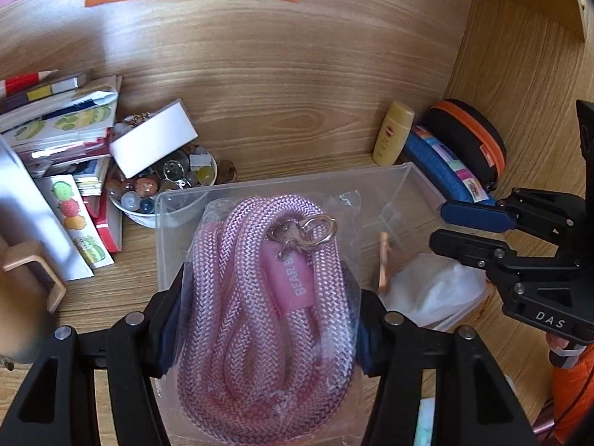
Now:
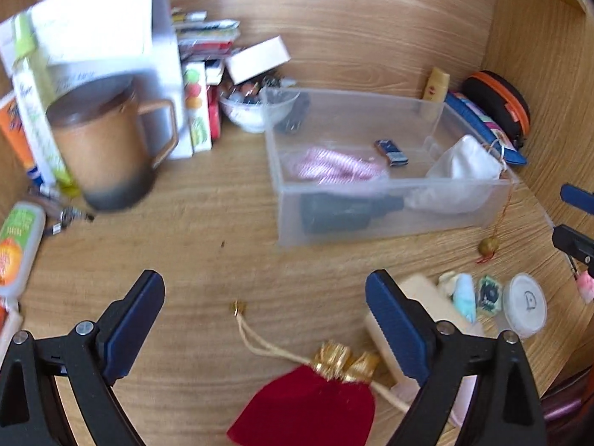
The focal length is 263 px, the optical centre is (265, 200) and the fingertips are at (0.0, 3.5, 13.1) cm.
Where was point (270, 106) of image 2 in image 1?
[171, 213]
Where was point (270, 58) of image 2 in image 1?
[168, 139]
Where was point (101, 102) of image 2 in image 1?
out of view
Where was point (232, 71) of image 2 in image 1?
[120, 163]
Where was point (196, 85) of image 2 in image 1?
[71, 202]
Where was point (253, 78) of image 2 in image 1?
[149, 167]
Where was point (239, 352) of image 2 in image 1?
out of view
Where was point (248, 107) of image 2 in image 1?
[145, 215]
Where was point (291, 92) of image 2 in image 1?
[197, 191]
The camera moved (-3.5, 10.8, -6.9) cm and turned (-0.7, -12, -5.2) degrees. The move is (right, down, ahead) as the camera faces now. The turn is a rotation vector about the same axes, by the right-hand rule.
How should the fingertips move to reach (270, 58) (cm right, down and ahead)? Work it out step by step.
Same point in image 1: (168, 139)
Lens distortion: too large to triangulate
Depth by eye: about 27.5 cm
Right of the camera: about 0.5 cm
Down from the camera: about -16.6 cm
From the fingertips = (right, down, depth) - fingertips = (0.5, -16.6, 27.5) - (0.0, 3.5, 13.1) = (0.5, -20.1, 14.4) cm
If I closed now, would that point be between the fingertips? no
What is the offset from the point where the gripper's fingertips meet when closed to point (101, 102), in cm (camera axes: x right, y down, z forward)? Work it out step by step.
Same point in image 1: out of view, so can't triangulate
Depth by eye: about 16.4 cm
Right of the camera: about -12.7 cm
Down from the camera: about -7.6 cm
From the fingertips = (right, down, depth) - fingertips = (-12.7, -7.6, 16.4) - (0.0, 3.5, 13.1) = (-12.7, -11.1, 3.3) cm
If I closed now, would that point be between the fingertips? no
